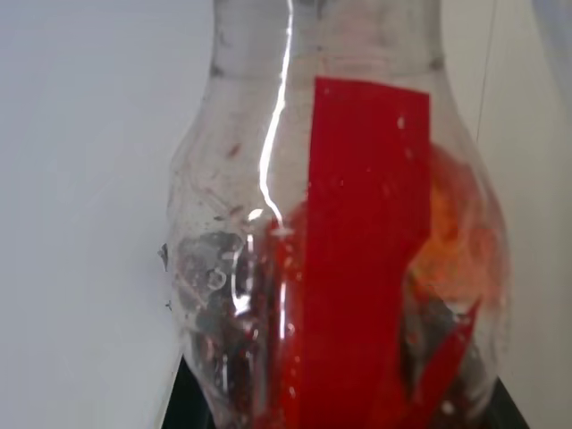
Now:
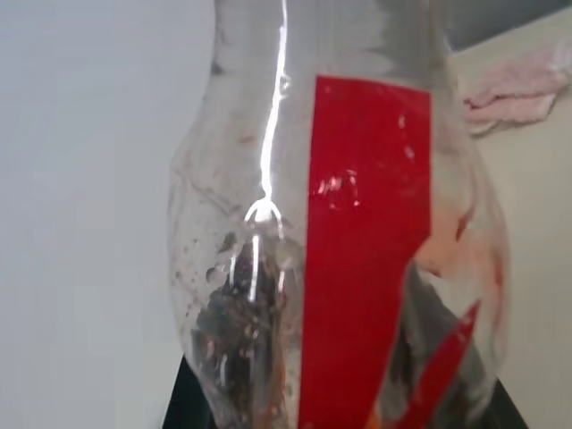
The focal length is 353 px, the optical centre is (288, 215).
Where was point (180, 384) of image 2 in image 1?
on the gripper
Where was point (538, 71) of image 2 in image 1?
out of view
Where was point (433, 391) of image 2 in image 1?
on the gripper
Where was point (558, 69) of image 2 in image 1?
out of view
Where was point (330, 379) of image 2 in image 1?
on the gripper
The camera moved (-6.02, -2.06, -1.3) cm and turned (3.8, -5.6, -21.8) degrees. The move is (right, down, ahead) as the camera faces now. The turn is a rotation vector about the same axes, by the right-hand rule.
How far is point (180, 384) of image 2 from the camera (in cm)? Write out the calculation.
In image 1: it moves with the camera, so can't triangulate
Depth by eye ≈ 6.0 cm
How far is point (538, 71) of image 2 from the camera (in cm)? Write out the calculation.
In image 1: out of view, so can't triangulate
Depth by eye ≈ 45.5 cm
